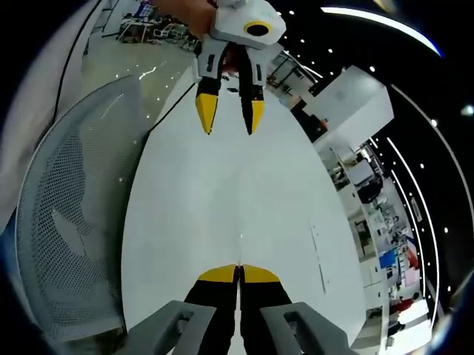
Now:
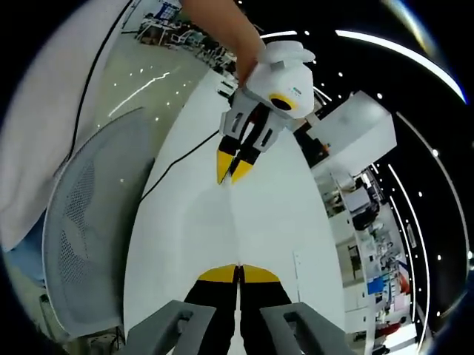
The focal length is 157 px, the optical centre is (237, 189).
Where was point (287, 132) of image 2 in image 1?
[283, 107]
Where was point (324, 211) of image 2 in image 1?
[331, 184]
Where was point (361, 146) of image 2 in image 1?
[359, 120]
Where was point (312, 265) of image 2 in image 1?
[329, 238]
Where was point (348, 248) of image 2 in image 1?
[355, 223]
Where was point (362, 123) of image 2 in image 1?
[357, 97]
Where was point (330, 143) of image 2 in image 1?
[327, 118]
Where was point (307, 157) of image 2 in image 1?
[307, 132]
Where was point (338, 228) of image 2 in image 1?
[346, 202]
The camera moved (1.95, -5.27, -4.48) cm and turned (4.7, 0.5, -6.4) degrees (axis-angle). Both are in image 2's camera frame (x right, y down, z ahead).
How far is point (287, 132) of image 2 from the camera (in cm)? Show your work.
Match in image 1: (283, 107)
Lens distortion: too large to triangulate
Depth: about 156.6 cm
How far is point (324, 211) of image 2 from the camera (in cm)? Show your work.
Match in image 1: (331, 184)
Lens distortion: too large to triangulate
Depth: about 107.9 cm
